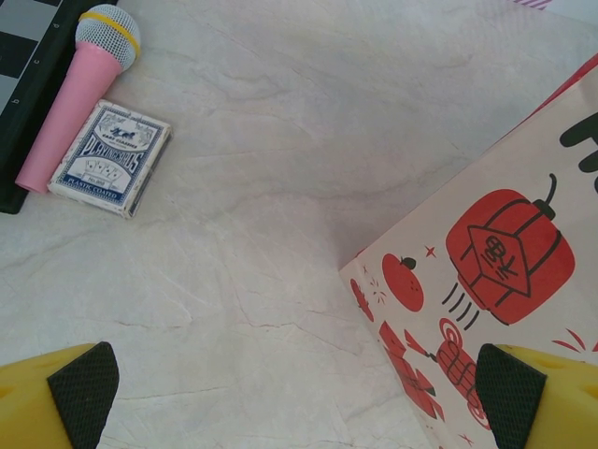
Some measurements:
Which would the camera see as farther away: point (278, 26) or point (210, 256)?
Answer: Point (278, 26).
Could you estimate how far point (377, 53) is from the camera?
Answer: 0.420 m.
Point (543, 251) or point (299, 344): which one is farther away from the camera?
Answer: Point (299, 344).
Point (238, 107) is how far from the camera?
Answer: 0.364 m.
